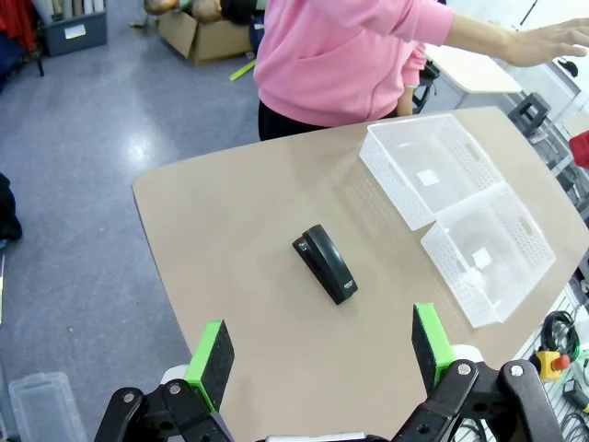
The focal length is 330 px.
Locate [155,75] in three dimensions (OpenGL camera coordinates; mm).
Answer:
(-947, 1015, -1958)

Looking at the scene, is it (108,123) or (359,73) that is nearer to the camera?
(359,73)

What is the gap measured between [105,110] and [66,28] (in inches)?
36.97

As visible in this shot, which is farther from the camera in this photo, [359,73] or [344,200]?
[359,73]

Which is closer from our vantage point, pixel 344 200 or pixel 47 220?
pixel 344 200

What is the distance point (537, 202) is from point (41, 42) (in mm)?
3111

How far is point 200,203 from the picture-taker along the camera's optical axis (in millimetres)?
517

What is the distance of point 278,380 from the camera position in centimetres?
41.1

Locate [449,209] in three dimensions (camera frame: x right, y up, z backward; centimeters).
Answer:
(26.8, 3.0, -54.4)

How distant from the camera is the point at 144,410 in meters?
0.09

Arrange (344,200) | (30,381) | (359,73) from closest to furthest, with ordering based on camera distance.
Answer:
(344,200) → (359,73) → (30,381)

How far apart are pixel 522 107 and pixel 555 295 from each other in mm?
3220

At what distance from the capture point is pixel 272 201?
553 millimetres

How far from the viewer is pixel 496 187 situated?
631 mm

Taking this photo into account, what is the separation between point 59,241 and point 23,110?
1117 millimetres

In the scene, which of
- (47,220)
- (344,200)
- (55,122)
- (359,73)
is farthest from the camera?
(55,122)

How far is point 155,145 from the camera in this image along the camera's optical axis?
1.67 meters

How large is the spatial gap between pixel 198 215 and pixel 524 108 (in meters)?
3.73

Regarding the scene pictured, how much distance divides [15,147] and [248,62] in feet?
5.60

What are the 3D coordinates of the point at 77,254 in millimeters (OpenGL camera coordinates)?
(-965, -123, -1252)

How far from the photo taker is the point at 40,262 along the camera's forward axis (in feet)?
3.86

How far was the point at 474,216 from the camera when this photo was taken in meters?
0.67

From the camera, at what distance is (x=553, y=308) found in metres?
0.78
